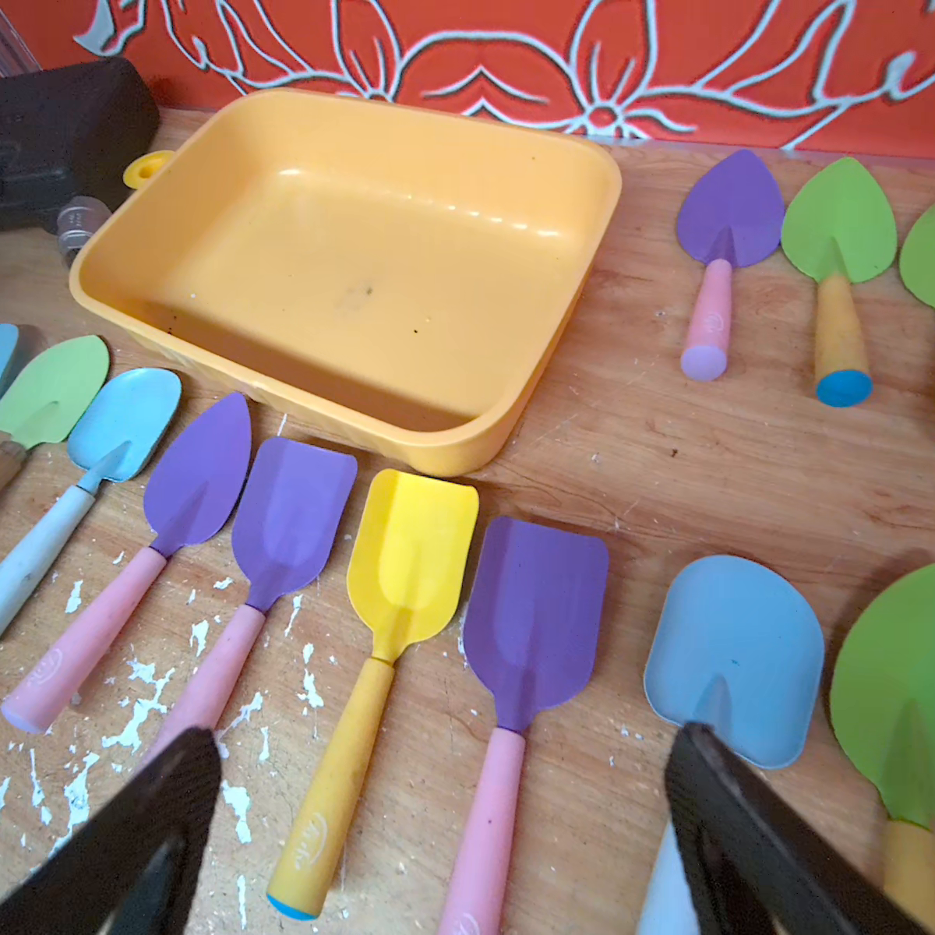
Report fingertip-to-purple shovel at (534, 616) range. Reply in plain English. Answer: approx 19.8 centimetres
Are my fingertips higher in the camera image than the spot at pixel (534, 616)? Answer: no
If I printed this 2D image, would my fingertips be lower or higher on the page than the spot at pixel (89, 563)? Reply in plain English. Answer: In the 2D image, the fingertips appear lower than the spot at pixel (89, 563).
